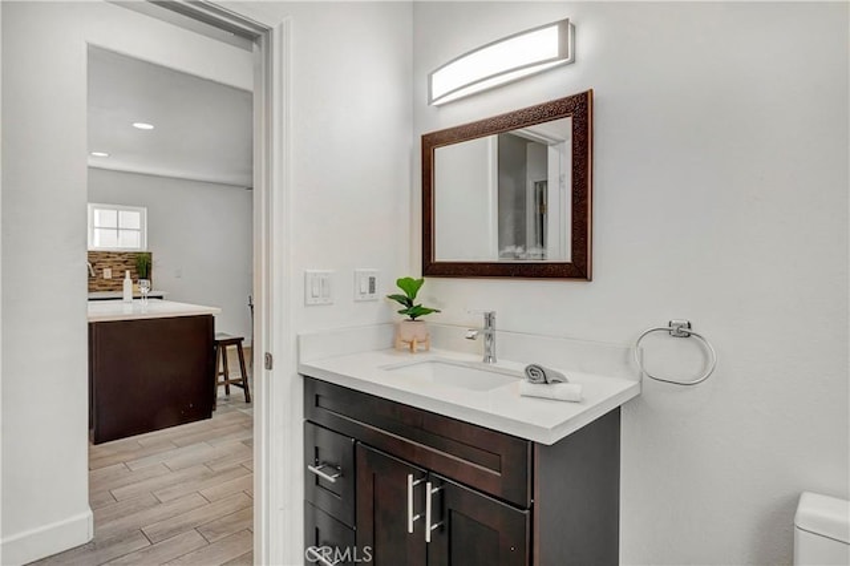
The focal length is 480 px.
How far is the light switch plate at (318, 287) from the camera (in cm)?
168.7
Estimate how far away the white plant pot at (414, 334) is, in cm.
182.2
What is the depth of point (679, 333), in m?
1.30
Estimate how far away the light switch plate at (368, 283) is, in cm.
185.3
